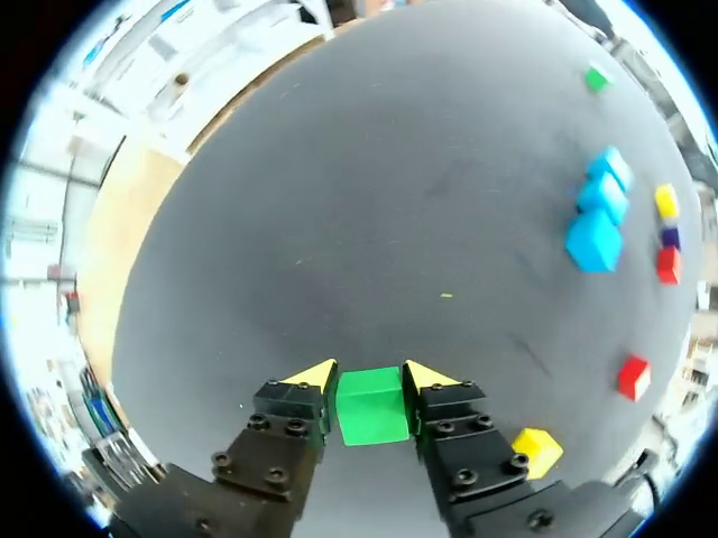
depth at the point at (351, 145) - 136 mm
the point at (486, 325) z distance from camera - 128 mm
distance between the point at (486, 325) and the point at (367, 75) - 200 mm
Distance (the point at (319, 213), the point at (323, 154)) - 42 mm
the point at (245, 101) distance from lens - 146 mm
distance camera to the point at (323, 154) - 138 mm
